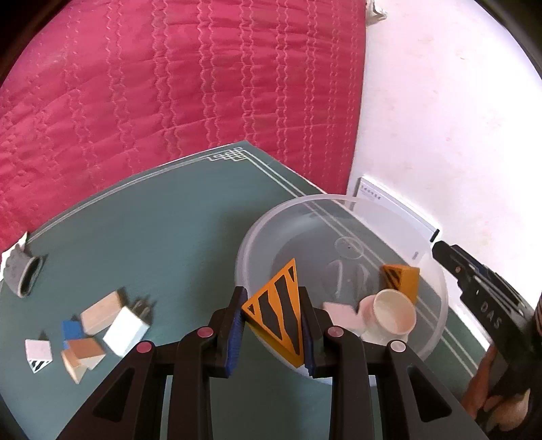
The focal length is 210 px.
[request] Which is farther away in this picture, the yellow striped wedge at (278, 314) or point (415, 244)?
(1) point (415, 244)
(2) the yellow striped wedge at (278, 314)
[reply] (1) point (415, 244)
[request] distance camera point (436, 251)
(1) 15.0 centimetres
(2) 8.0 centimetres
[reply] (1) 15.0 centimetres
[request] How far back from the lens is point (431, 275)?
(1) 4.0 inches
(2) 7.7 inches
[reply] (2) 7.7 inches
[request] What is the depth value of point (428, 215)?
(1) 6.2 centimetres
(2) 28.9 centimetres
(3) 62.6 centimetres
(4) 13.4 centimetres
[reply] (3) 62.6 centimetres
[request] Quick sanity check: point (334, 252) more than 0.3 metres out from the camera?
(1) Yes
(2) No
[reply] (2) No
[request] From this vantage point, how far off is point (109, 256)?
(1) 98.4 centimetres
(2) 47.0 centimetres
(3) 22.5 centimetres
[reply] (3) 22.5 centimetres
